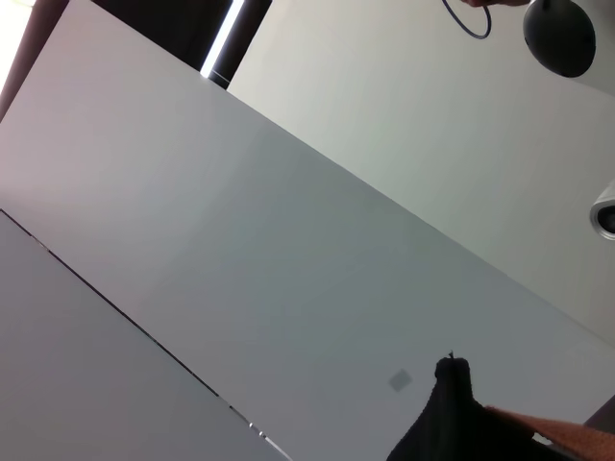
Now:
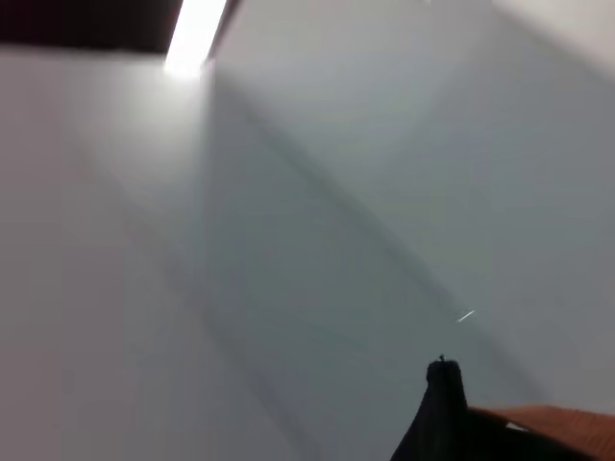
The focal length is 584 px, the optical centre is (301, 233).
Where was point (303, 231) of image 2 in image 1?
[83, 358]
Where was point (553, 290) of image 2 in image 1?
[337, 380]
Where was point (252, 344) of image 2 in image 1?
out of view
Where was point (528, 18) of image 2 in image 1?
[283, 135]
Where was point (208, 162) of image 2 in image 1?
out of view
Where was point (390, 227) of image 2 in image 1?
[180, 338]
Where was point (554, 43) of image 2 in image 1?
[307, 156]
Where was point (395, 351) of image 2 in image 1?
out of view
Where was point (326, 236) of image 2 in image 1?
[110, 359]
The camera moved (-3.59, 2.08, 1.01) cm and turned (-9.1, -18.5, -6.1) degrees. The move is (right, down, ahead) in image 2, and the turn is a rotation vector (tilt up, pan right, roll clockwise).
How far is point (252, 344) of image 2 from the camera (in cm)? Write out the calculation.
Same point in image 1: out of view, so can't triangulate
Depth by eye ~ 64.6 cm
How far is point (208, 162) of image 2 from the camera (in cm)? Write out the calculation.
Same point in image 1: out of view, so can't triangulate
Depth by eye ~ 88.1 cm
